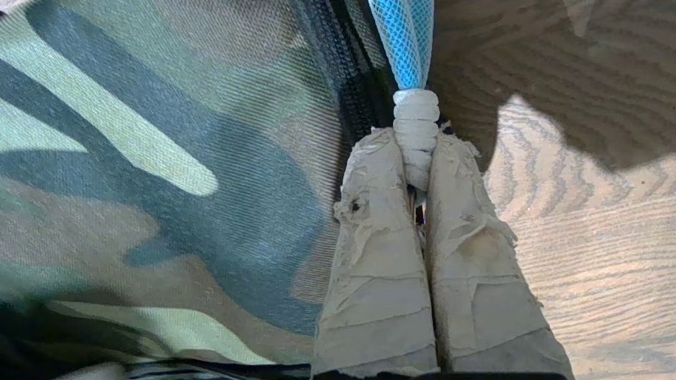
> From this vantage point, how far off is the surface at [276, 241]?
That's 0.163 meters.
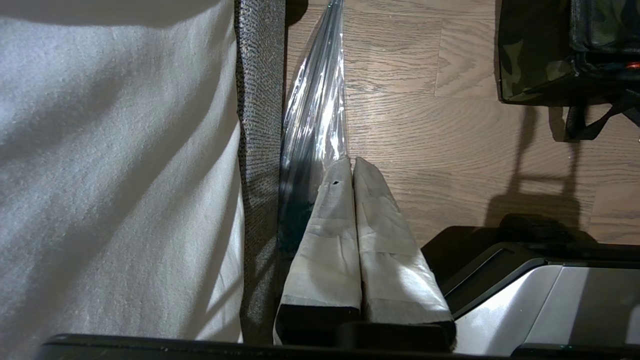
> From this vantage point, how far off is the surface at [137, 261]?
That's 0.150 meters.
